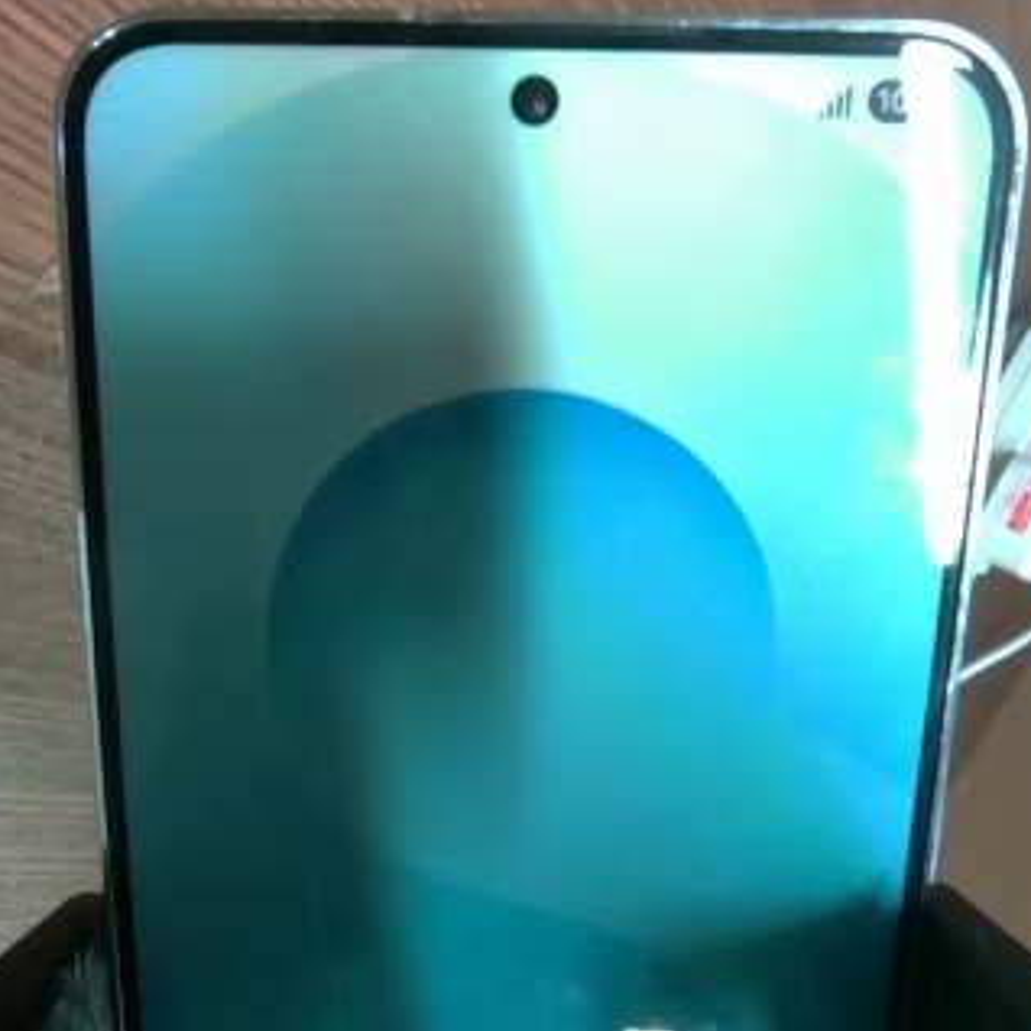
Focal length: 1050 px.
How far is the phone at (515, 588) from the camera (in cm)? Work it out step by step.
Physical size ≈ 6.4 cm
Endpoints: (89, 588), (964, 588)
Apparent size = 964 − 89 = 875 px
Distance from the camera = focal length × physical size / apparent size = 1050 × 6.4 / 875 = 7.7 cm
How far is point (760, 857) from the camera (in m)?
0.08
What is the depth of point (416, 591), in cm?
7.7
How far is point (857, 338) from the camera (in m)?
0.07
